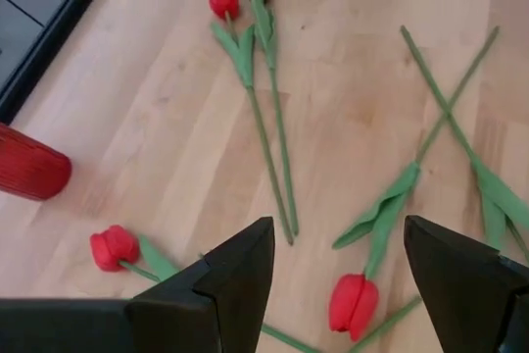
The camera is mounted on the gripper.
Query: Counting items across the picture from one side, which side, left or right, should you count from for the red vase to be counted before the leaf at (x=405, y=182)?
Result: Left
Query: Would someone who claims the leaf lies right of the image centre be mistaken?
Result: No
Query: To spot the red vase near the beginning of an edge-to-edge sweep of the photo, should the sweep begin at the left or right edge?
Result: Left
